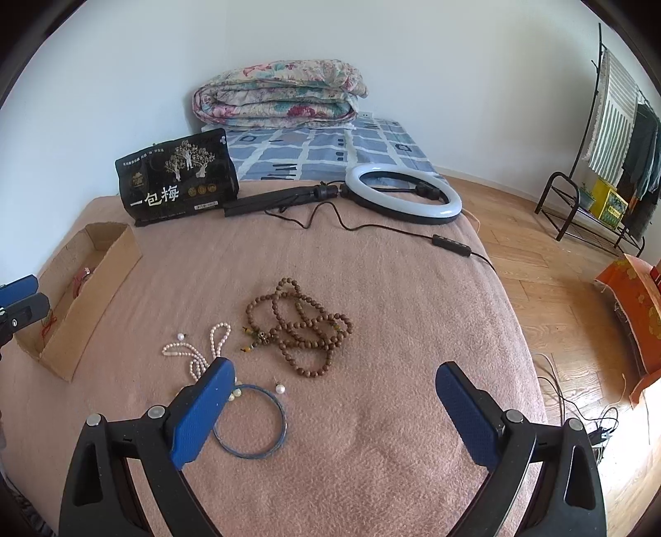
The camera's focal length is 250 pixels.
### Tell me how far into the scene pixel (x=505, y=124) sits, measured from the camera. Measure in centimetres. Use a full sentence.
The depth of pixel (x=505, y=124) is 111.6 centimetres.

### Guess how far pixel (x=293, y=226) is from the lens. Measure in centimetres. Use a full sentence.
Pixel (x=293, y=226) is at a depth of 39.7 centimetres.

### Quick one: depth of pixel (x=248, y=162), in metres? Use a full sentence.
In camera coordinates, pixel (x=248, y=162) has a depth of 0.625 metres.

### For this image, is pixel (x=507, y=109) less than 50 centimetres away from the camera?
No.

